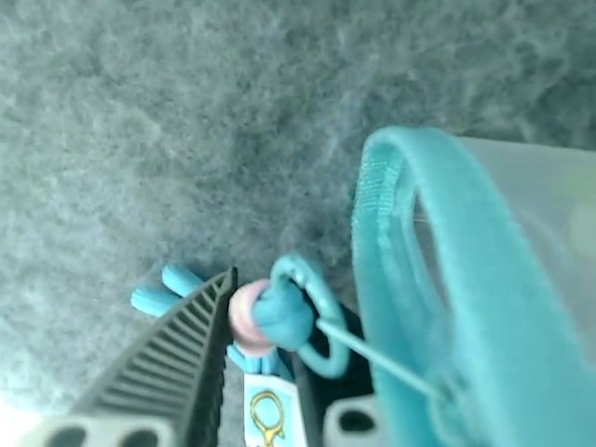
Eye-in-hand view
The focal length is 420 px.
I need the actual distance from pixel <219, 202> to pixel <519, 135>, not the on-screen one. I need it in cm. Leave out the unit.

8.7

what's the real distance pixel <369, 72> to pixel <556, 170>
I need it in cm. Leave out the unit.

6.5

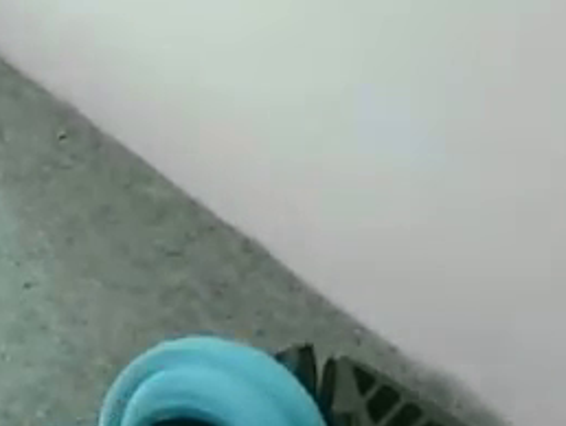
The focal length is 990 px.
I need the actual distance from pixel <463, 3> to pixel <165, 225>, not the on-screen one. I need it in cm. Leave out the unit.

23.5

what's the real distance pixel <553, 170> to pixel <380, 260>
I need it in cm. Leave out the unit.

12.9

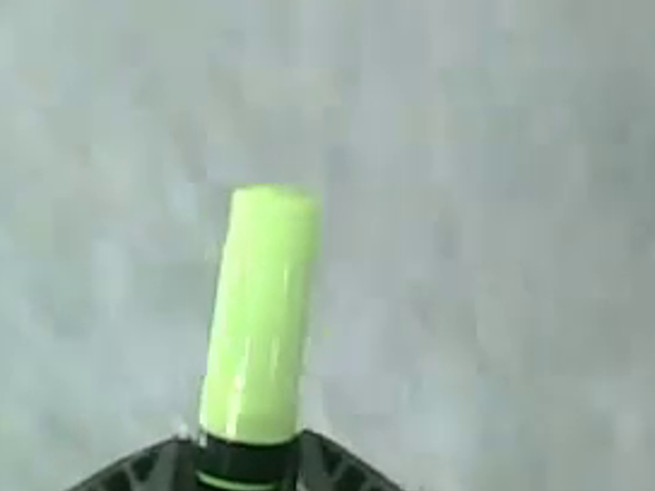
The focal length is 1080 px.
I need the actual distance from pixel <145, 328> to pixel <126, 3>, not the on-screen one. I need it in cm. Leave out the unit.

7.7

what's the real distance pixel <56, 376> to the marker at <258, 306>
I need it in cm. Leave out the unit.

13.5

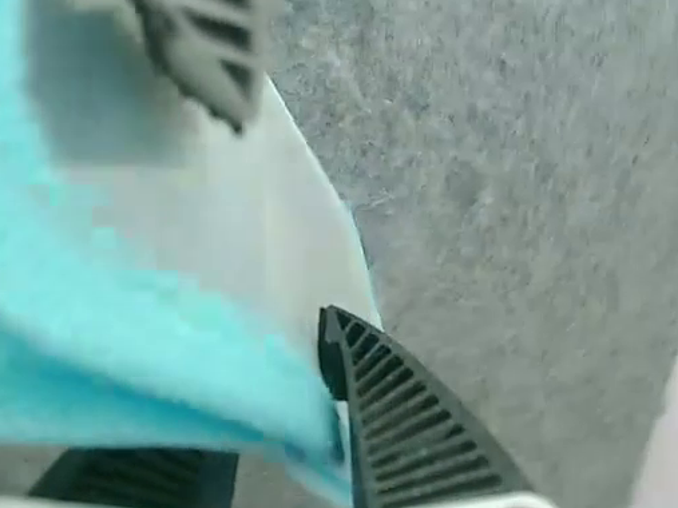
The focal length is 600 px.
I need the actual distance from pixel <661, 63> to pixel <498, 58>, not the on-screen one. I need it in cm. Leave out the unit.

12.4

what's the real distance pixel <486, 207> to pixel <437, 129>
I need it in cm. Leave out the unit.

5.3

